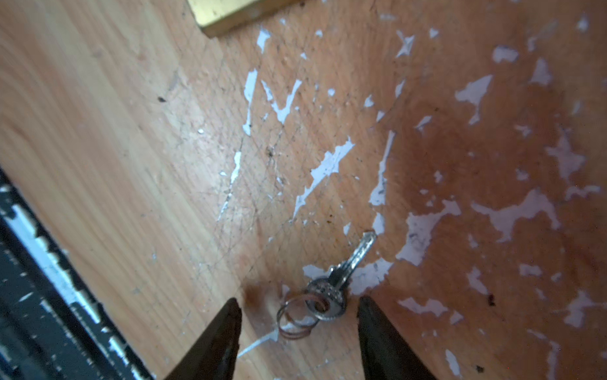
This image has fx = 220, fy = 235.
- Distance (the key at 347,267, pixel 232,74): 90 millimeters
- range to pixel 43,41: 83 millimeters
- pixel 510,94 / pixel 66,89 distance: 176 millimeters
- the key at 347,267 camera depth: 100 millimeters
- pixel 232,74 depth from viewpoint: 84 millimeters
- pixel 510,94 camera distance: 84 millimeters
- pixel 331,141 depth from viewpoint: 89 millimeters
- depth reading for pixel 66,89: 87 millimeters
